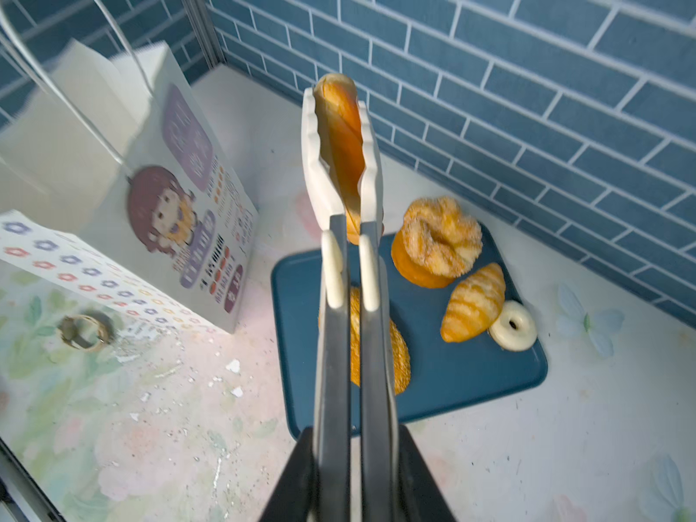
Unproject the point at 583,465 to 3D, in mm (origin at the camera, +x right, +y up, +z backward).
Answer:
(318, -258, -382)

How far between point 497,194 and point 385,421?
55.0 cm

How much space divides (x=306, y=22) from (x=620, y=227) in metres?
0.603

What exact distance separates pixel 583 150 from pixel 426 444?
1.413 feet

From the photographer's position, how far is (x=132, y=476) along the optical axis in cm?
37.8

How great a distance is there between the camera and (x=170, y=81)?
298 mm

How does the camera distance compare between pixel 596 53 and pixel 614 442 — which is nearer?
pixel 596 53

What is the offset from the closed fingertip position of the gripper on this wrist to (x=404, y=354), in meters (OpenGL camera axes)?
(0.078, -0.066, -0.307)

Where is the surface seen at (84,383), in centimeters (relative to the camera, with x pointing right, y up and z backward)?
(-38.7, -16.8, -42.7)

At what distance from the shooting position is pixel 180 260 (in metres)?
0.317

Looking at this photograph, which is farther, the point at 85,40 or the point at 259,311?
the point at 85,40

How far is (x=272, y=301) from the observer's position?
1.560 feet

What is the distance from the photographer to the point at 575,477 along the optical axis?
377 millimetres

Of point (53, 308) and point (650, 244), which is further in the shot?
point (53, 308)

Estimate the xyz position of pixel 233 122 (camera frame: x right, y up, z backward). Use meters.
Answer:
(-0.248, 0.281, -0.654)

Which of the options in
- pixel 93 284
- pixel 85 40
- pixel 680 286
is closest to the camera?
pixel 93 284

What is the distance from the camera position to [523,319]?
0.429 m

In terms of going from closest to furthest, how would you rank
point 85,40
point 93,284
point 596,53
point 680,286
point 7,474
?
point 93,284 < point 596,53 < point 7,474 < point 680,286 < point 85,40

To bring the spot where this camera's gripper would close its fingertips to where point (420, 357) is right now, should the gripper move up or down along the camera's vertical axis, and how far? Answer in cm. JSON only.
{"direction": "down", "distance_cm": 8.1}

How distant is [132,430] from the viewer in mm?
401

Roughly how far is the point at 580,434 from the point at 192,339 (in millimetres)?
578

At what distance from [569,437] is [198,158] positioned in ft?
1.937

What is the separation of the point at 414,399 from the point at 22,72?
800 mm

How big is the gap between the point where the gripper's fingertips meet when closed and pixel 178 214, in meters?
0.294

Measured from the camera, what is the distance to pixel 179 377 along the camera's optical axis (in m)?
0.429

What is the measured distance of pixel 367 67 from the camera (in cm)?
52.4

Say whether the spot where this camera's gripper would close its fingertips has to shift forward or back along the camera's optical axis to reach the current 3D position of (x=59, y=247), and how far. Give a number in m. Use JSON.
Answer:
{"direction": "forward", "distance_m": 0.156}
